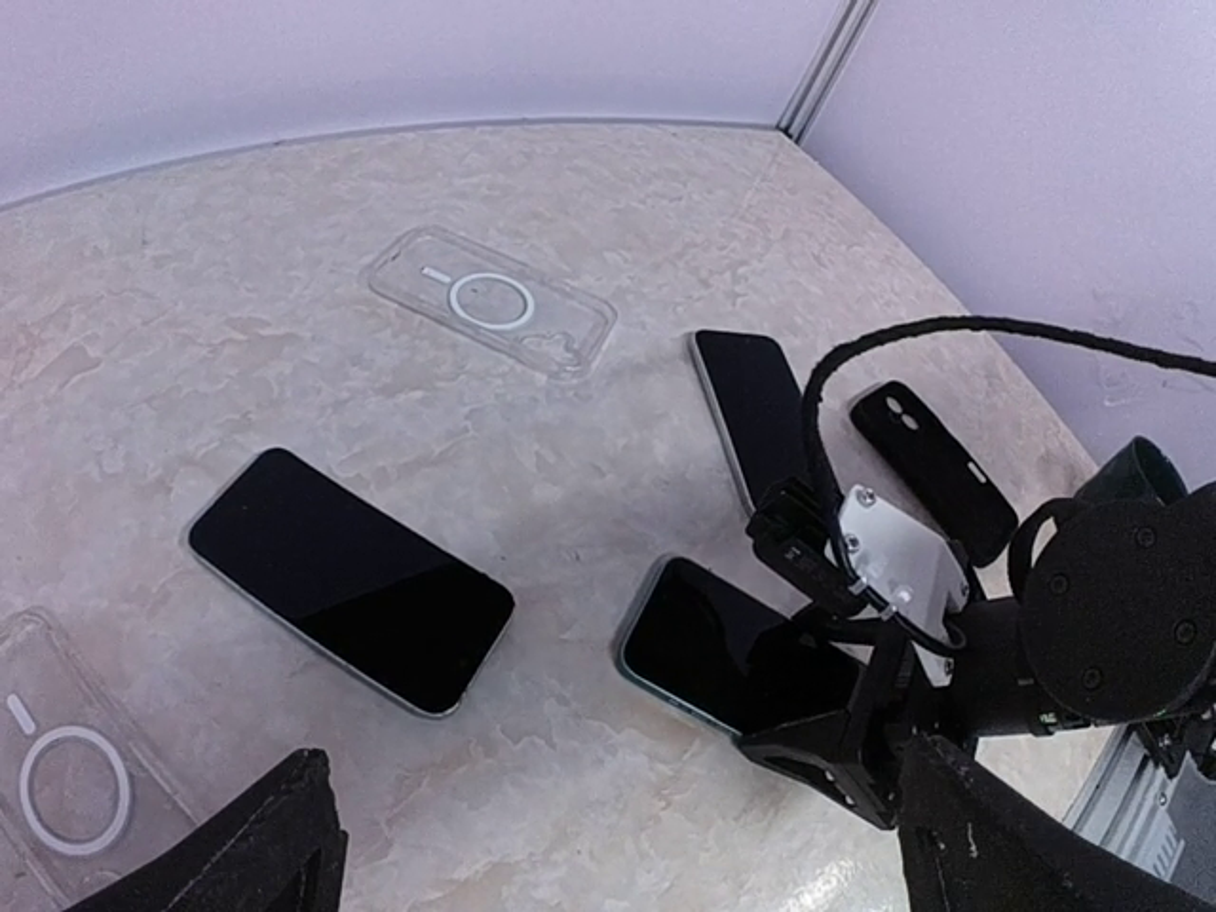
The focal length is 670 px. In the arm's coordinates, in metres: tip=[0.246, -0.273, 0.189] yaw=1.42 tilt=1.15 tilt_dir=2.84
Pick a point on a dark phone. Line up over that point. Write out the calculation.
Dark phone: pixel (732, 646)
Where the gripper would land: (475, 857)
Offset right in the image ≈ 0.119 m
Offset up in the image ≈ 0.104 m
Image right, in the arm's axes = (cos(yaw), sin(yaw)) = (cos(1.42), sin(1.42)) = (0.150, 0.989)
Image up, in the arm's axes = (-sin(yaw), cos(yaw)) = (-0.989, 0.150)
Move = offset right × image right + offset up × image up = 0.119 × (0.150, 0.989) + 0.104 × (-0.989, 0.150) = (-0.085, 0.133) m
Goal = tip + move = (0.246, -0.273) + (-0.085, 0.133) = (0.161, -0.140) m
Length of the move = √((-0.085)² + 0.133²) = 0.158 m
Lined up to begin with (within 0.02 m)? 0.158 ≥ 0.02, so no
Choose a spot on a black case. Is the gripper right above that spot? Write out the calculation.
Black case: pixel (931, 472)
Where the gripper would land: (475, 857)
Offset right in the image ≈ 0.297 m
Offset up in the image ≈ 0.243 m
Image right, in the arm's axes = (cos(yaw), sin(yaw)) = (cos(1.42), sin(1.42)) = (0.150, 0.989)
Image up, in the arm's axes = (-sin(yaw), cos(yaw)) = (-0.989, 0.150)
Move = offset right × image right + offset up × image up = 0.297 × (0.150, 0.989) + 0.243 × (-0.989, 0.150) = (-0.196, 0.330) m
Goal = tip + move = (0.246, -0.273) + (-0.196, 0.330) = (0.050, 0.057) m
Length of the move = √((-0.196)² + 0.330²) = 0.384 m
Lined up (within 0.02 m)? 0.384 ≥ 0.02, so no
